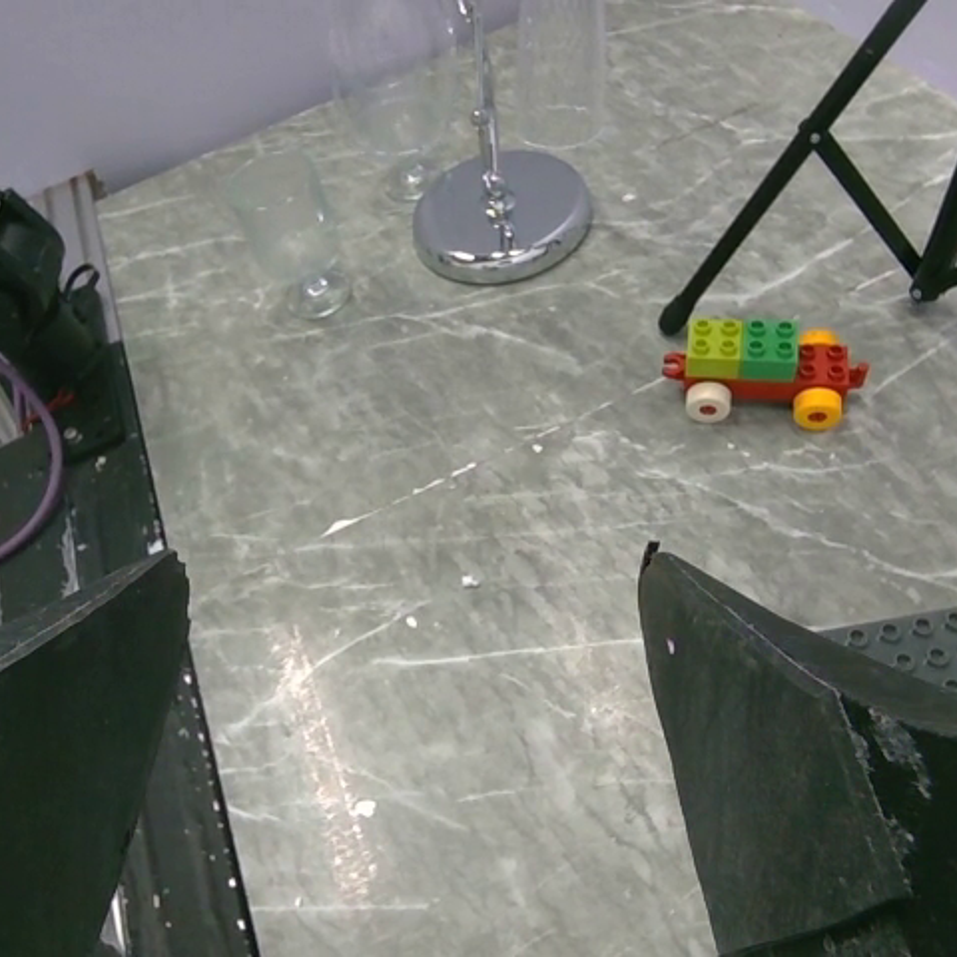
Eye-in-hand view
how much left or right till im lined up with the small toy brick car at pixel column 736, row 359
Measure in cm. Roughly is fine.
Right 18 cm

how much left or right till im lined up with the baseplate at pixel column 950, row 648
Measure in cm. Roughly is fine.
Right 26 cm

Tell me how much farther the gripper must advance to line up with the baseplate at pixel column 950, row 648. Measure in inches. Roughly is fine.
4 in

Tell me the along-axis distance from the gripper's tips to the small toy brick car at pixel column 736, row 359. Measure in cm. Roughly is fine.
27 cm

